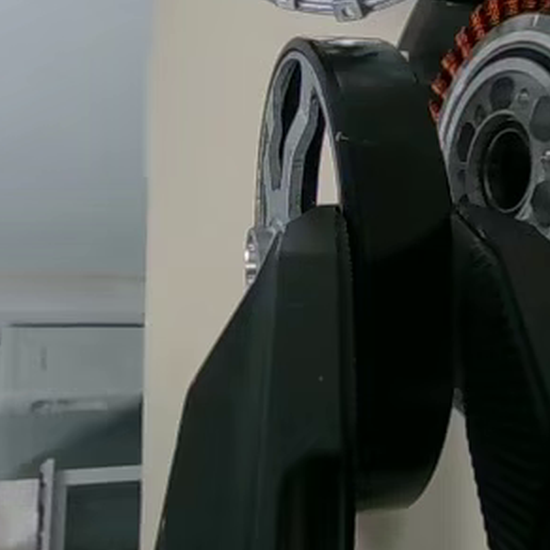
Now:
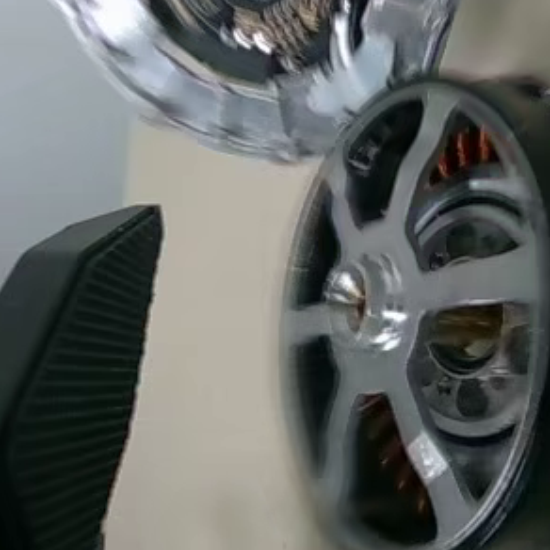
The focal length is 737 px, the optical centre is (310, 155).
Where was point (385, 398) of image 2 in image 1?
hidden
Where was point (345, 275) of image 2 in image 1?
hidden
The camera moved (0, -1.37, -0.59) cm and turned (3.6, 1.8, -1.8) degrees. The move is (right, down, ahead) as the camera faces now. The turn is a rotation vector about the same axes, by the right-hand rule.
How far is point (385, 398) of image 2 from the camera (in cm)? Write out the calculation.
Match in image 1: hidden, so can't triangulate
Estimated depth ≈ 12.6 cm
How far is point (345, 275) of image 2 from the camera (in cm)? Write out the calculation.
Match in image 1: hidden, so can't triangulate
Estimated depth ≈ 12.3 cm
